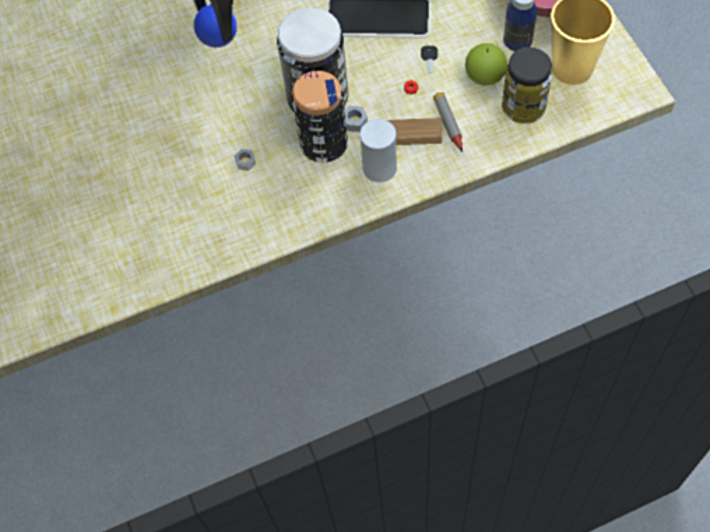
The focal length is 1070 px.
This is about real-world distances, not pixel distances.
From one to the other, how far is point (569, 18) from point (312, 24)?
1.211 ft

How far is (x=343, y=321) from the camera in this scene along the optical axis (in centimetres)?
234.7

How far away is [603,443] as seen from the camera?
1.481m

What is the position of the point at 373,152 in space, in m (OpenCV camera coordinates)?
(0.025, -0.148, 1.400)

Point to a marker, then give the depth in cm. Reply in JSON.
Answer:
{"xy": [449, 119], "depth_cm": 148.6}

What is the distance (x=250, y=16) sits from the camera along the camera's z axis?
160.9cm

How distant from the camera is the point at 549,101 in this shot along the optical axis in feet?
4.966

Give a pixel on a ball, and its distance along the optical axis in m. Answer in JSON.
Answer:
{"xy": [210, 28], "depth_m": 1.395}

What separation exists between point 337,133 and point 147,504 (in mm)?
1077

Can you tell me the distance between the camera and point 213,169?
1.488 m

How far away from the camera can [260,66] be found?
1.566 meters

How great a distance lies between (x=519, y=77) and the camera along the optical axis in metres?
1.410

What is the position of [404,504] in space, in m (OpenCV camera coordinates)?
(0.060, 0.290, 1.303)

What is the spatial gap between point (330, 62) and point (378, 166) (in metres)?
0.151

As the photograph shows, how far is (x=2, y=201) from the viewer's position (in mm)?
1481
